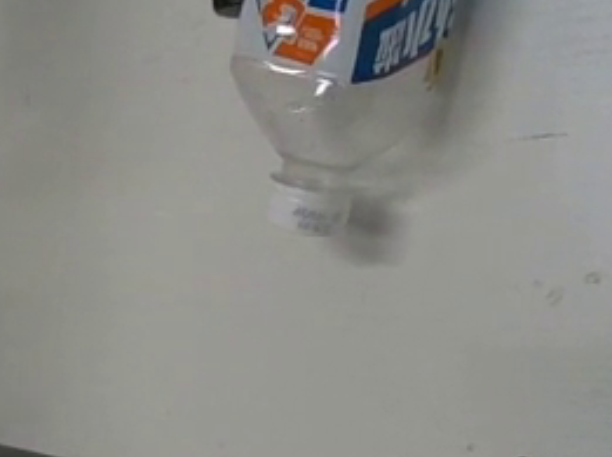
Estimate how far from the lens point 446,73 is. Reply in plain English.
The z-distance from the camera to point 446,73 is 13.7 in.
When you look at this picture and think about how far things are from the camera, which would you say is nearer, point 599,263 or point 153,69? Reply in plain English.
Of point 599,263 and point 153,69, the lower depth value goes to point 599,263.
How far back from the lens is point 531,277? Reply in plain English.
Point 531,277 is at a depth of 13.0 in.
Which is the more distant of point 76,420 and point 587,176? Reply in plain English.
From the camera's viewpoint, the farther of point 76,420 and point 587,176 is point 76,420.
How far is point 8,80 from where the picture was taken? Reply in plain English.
The camera is separated from point 8,80 by 20.5 in.
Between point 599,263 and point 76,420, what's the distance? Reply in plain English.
Point 599,263 and point 76,420 sit about 12.3 in from each other.
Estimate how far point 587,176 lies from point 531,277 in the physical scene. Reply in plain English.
The distance from point 531,277 to point 587,176 is 1.6 in.
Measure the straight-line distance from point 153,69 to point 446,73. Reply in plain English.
The distance from point 153,69 to point 446,73 is 6.2 in.
